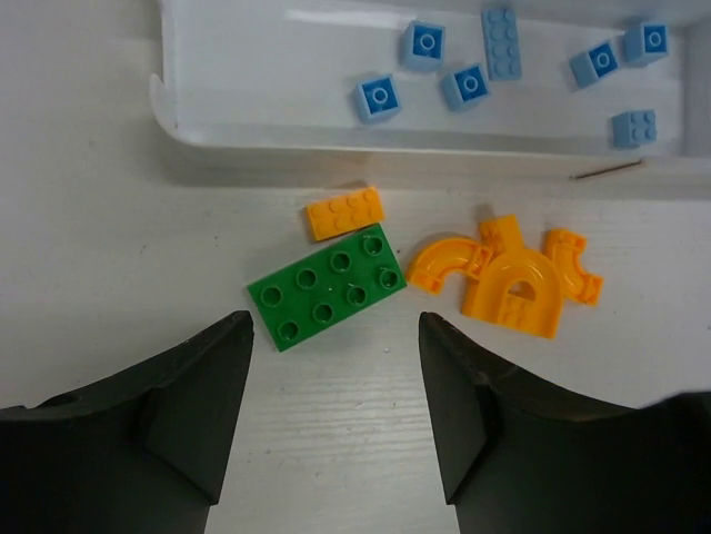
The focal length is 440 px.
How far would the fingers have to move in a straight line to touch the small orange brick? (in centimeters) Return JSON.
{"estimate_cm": 5.6}

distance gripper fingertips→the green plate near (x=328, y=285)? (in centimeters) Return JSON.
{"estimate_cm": 3.7}

